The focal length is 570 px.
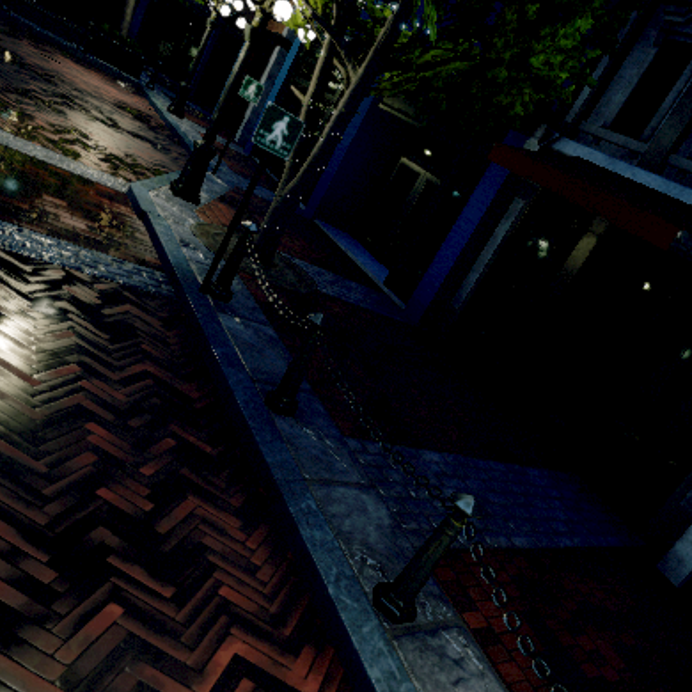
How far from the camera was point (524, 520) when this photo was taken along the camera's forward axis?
507 cm

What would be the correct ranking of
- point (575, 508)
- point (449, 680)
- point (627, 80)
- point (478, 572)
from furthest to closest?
1. point (627, 80)
2. point (575, 508)
3. point (478, 572)
4. point (449, 680)

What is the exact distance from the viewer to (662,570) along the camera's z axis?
18.4 feet

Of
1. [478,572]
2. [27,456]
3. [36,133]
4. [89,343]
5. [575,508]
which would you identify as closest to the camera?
[27,456]

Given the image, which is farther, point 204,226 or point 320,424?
point 204,226

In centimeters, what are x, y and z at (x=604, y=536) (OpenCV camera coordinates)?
(278, 206, 564)

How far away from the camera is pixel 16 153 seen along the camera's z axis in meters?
7.63

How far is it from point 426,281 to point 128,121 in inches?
306

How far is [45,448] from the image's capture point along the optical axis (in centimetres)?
341

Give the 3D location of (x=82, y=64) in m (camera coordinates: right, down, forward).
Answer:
(-6.86, -7.50, 17.05)

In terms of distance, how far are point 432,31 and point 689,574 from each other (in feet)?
19.3

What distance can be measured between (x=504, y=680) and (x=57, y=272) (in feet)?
15.7

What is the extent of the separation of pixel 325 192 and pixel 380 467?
980 centimetres

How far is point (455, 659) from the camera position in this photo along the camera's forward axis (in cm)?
310

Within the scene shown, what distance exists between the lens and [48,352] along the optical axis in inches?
168

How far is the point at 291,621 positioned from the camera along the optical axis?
3.04 m

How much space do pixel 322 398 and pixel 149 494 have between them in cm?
218

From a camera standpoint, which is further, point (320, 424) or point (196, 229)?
point (196, 229)

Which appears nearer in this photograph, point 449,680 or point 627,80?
point 449,680

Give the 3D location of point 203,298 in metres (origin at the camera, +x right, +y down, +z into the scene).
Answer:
(-1.37, -0.45, 6.03)

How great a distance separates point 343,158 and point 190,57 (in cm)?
1772

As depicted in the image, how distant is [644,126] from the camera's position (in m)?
7.63

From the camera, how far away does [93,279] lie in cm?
559
